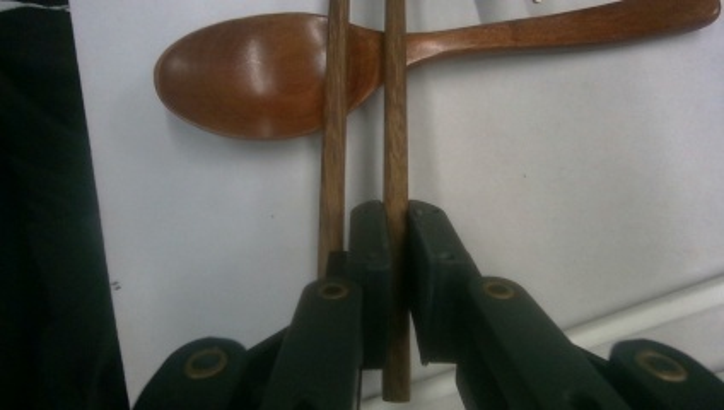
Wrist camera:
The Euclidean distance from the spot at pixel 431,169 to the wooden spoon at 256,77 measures 6 centimetres.
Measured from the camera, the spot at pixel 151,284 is 12 centimetres away.
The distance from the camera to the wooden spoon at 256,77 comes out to 11 centimetres.
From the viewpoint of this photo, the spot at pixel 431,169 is 12 centimetres away.
